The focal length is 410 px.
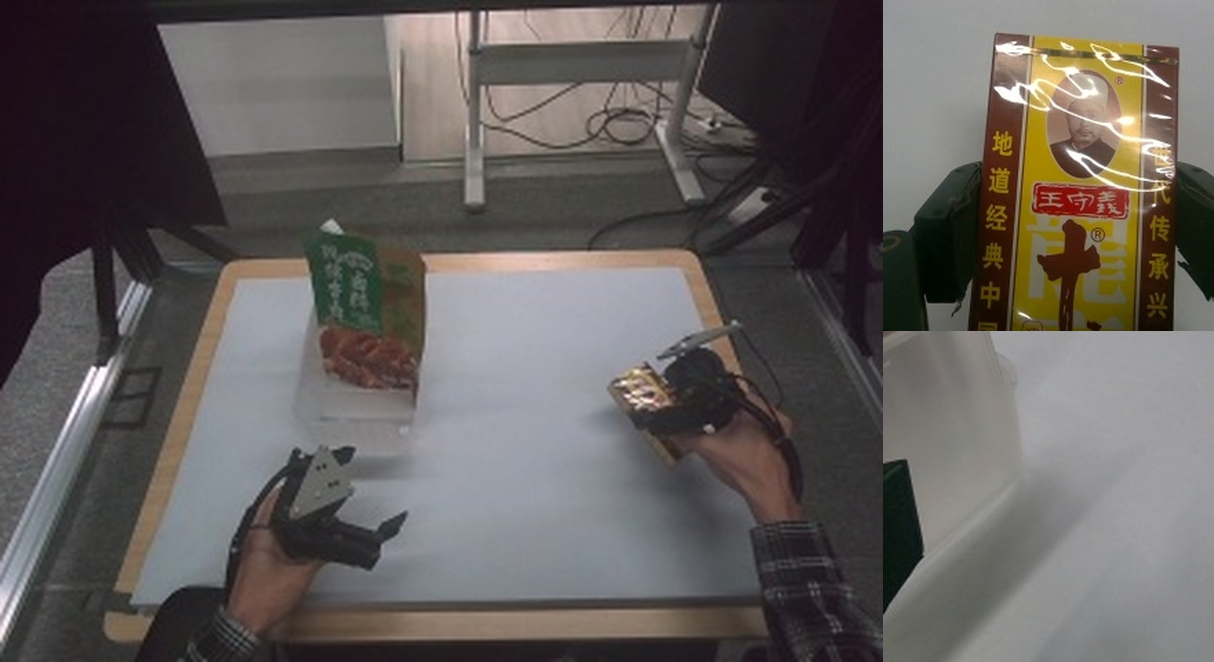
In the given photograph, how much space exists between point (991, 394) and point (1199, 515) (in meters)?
0.096

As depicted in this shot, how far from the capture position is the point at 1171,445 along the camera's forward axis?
0.630 feet

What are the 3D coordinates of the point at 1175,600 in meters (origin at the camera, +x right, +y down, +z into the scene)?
(0.046, 0.038, 0.147)

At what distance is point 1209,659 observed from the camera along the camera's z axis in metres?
0.133

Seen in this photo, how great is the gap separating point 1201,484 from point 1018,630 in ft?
0.321

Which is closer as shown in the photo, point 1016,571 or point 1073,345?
point 1016,571

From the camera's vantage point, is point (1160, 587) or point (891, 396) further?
point (1160, 587)

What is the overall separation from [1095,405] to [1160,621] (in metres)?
0.119

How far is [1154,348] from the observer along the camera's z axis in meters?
0.240

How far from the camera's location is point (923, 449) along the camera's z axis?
0.137m

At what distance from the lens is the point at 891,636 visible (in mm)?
158

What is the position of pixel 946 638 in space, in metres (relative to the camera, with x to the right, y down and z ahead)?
(-0.036, 0.051, 0.153)

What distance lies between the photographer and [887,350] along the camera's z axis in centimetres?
10.9

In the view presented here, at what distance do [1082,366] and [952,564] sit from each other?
0.452 ft

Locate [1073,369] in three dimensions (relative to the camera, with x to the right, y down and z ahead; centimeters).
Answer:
(1.5, -7.4, 23.9)

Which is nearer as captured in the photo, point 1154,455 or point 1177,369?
point 1154,455

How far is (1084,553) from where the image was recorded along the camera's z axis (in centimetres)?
16.5

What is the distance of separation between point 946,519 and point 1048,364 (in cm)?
12.4

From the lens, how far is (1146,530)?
0.546ft

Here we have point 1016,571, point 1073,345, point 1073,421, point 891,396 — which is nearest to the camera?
point 891,396

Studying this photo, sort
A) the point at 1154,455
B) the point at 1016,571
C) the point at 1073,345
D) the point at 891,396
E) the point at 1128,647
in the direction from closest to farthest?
the point at 891,396, the point at 1128,647, the point at 1016,571, the point at 1154,455, the point at 1073,345

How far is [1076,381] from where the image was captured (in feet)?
0.761
